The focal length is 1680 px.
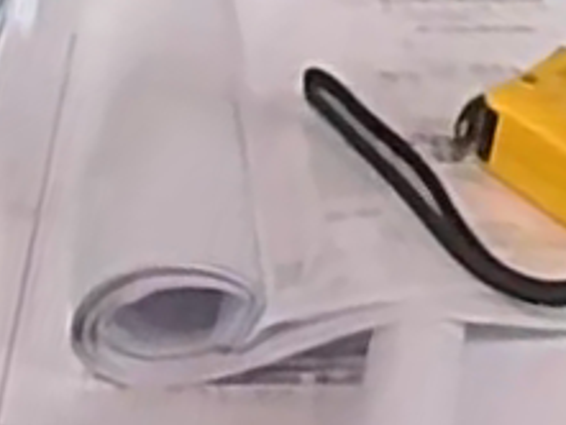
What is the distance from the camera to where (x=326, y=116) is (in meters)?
0.503

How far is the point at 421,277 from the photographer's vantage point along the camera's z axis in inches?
18.28

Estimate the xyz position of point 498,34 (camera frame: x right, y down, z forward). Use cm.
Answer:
(7.0, -5.8, 54.8)

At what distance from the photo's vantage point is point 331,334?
46.0 cm

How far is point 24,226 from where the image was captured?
517mm

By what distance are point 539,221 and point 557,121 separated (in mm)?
29

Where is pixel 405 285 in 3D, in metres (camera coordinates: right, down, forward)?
(0.034, 0.020, 0.463)

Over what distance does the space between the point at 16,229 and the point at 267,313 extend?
98 millimetres

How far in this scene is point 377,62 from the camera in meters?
0.533

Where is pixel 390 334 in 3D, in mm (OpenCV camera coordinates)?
(29, 33, 456)

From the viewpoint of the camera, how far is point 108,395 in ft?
1.510

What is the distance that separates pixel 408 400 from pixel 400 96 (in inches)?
4.45

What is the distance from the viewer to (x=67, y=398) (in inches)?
18.07

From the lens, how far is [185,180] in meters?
0.485

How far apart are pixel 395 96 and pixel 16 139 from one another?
12.4 centimetres

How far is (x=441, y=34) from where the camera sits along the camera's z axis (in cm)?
54.6
